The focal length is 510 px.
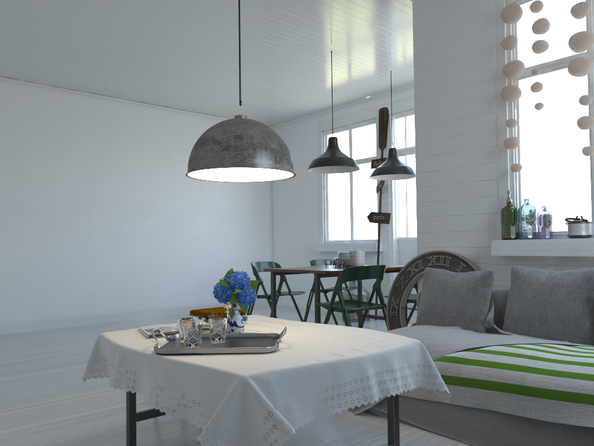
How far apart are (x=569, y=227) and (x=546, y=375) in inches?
60.4

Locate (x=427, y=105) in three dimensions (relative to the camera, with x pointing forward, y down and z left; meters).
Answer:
(5.03, -1.24, -1.27)

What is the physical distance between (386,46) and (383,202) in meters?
2.71

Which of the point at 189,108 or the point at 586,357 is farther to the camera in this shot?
the point at 189,108

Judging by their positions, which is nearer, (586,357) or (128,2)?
(586,357)

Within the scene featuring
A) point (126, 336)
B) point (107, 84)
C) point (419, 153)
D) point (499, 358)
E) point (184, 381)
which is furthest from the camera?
point (107, 84)

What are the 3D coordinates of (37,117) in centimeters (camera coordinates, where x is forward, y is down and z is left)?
(769, -172, 388)

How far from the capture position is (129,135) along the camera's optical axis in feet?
28.3

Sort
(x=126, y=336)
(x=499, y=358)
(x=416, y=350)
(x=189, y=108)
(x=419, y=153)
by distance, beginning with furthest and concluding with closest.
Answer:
(x=189, y=108)
(x=419, y=153)
(x=499, y=358)
(x=126, y=336)
(x=416, y=350)

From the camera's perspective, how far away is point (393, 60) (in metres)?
6.93

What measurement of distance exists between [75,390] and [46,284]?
3889 mm

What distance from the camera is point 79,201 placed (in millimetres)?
8063

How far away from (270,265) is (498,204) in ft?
11.4

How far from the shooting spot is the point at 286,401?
2038 millimetres

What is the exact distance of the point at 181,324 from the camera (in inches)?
101

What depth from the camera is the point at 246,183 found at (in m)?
10.2

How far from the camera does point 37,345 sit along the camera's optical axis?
6.43m

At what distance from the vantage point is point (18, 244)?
294 inches

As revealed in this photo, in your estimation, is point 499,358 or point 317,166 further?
point 317,166

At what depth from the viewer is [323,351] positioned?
2366mm

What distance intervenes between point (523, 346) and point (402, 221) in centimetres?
507

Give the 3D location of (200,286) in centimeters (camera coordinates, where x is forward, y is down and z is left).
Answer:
(945, 98, 177)

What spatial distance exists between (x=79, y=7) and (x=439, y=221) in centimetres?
423
